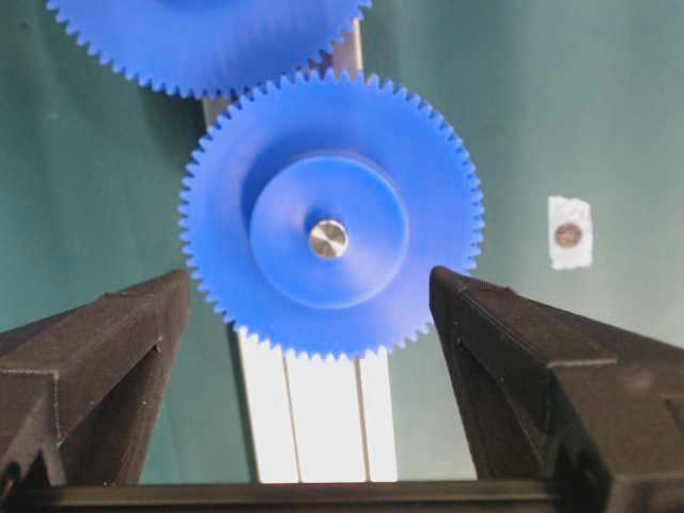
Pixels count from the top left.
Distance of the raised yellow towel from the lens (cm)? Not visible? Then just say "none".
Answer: none
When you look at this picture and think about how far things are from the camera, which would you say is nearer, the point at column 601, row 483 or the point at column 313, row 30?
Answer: The point at column 601, row 483
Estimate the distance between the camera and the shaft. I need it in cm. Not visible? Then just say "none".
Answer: 16.1 centimetres
